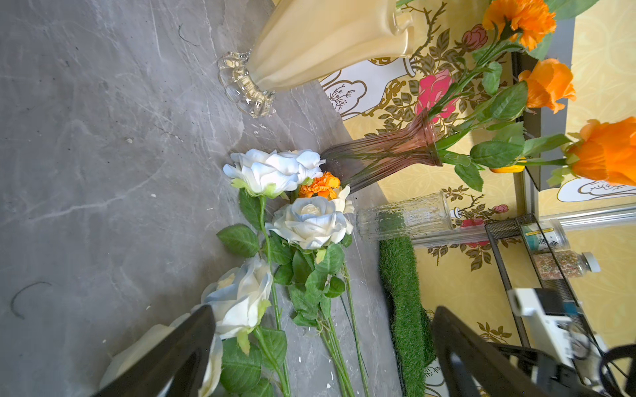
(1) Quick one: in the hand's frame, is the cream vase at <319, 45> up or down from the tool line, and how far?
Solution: up: 113 mm
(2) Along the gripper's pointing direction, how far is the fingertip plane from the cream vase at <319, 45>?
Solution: around 217 mm
